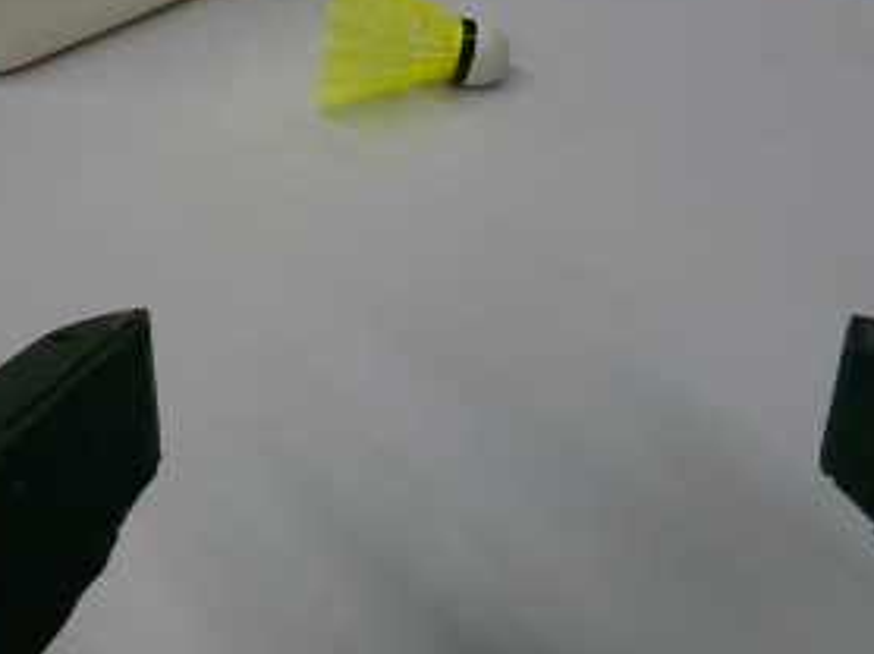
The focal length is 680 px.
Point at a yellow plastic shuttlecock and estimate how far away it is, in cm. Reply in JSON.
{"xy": [394, 42], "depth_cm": 27.4}
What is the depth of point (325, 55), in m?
0.27
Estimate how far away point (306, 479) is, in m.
0.17
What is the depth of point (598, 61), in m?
0.30
